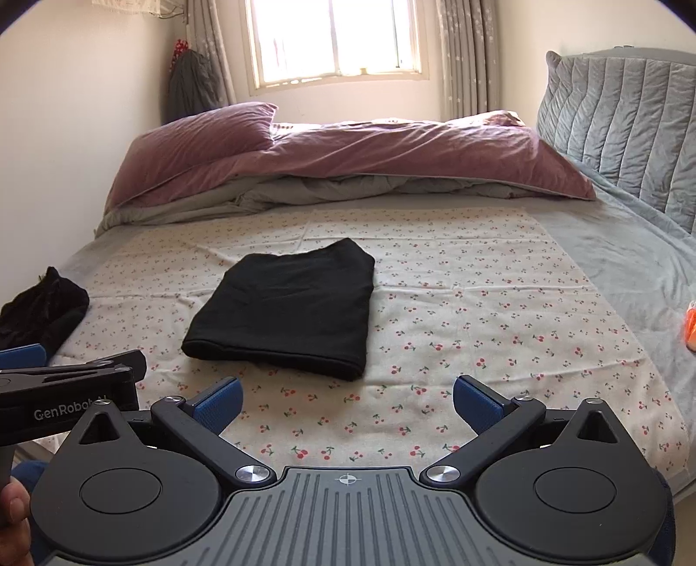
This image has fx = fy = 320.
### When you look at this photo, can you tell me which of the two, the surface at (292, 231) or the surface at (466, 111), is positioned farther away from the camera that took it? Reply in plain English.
That's the surface at (466, 111).

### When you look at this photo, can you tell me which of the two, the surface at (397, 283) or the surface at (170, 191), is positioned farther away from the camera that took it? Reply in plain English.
That's the surface at (170, 191).

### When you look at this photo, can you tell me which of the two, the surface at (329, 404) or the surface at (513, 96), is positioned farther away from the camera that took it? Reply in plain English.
That's the surface at (513, 96).

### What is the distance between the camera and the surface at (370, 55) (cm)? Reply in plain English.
I'd estimate 201.5 cm.

